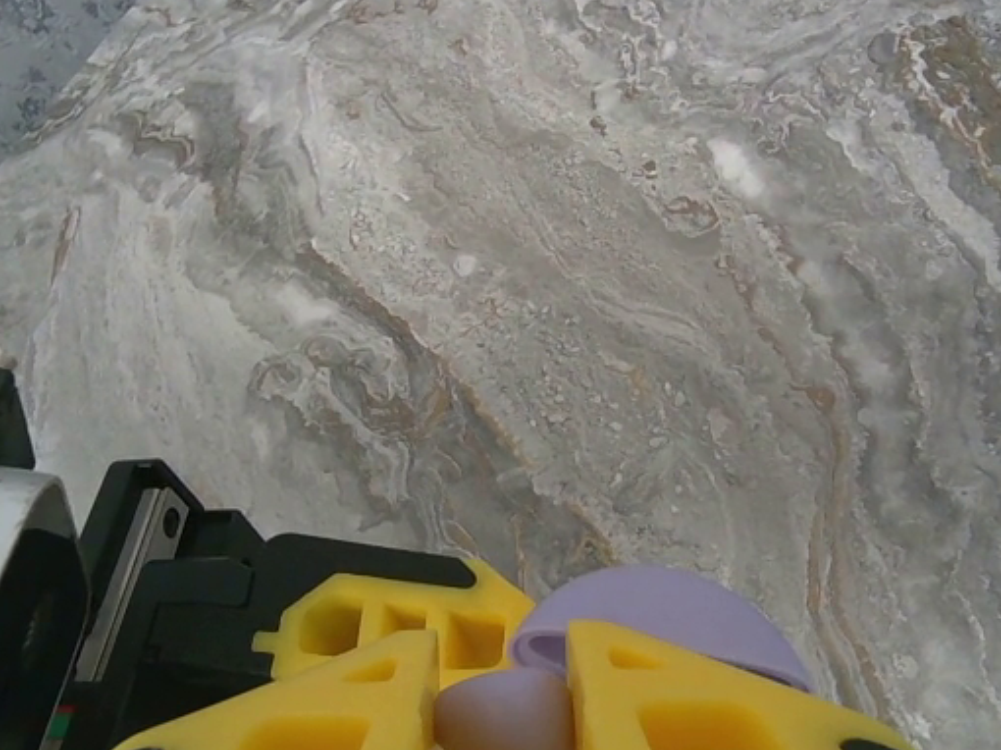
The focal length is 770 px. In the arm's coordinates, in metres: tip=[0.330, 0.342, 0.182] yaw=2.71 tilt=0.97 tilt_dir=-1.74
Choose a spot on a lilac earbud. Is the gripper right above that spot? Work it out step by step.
Lilac earbud: at (501, 743)
Spot straight below the gripper: (501, 662)
Gap right in the picture ~ 0.001 m
Gap up in the picture ~ -0.009 m
Picture right, in the arm's axes = (cos(yaw), sin(yaw)) = (cos(2.71), sin(2.71)) = (-0.908, 0.418)
Picture up, in the arm's axes = (-sin(yaw), cos(yaw)) = (-0.418, -0.908)
Move = gap right * picture right + gap up * picture up = 0.001 * (-0.908, 0.418) + (-0.009) * (-0.418, -0.908) = (0.003, 0.009) m
Goal = tip + move = (0.330, 0.342) + (0.003, 0.009) = (0.333, 0.351) m
Distance to move = sqrt(0.003**2 + 0.009**2) = 0.009 m
Lined up (within 0.02 m)? 0.009 < 0.02, so yes
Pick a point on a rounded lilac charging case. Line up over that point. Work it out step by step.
Rounded lilac charging case: at (678, 603)
Spot straight below the gripper: (501, 662)
Gap right in the picture ~ 0.017 m
Gap up in the picture ~ 0.010 m
Picture right, in the arm's axes = (cos(yaw), sin(yaw)) = (cos(2.71), sin(2.71)) = (-0.908, 0.418)
Picture up, in the arm's axes = (-sin(yaw), cos(yaw)) = (-0.418, -0.908)
Move = gap right * picture right + gap up * picture up = 0.017 * (-0.908, 0.418) + 0.010 * (-0.418, -0.908) = (-0.020, -0.002) m
Goal = tip + move = (0.330, 0.342) + (-0.020, -0.002) = (0.310, 0.340) m
Distance to move = sqrt((-0.020)**2 + (-0.002)**2) = 0.02010 m
Already lined up (within 0.02 m)? 0.02010 >= 0.02, so no
